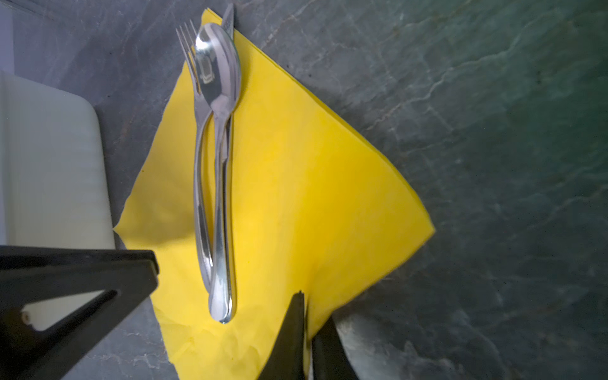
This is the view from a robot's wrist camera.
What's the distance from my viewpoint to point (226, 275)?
132 mm.
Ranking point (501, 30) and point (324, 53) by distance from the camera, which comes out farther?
Point (324, 53).
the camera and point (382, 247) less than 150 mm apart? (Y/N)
Y.
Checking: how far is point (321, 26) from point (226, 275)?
143 mm.
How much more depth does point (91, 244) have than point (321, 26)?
89 mm.
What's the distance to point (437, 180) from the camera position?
86 mm.
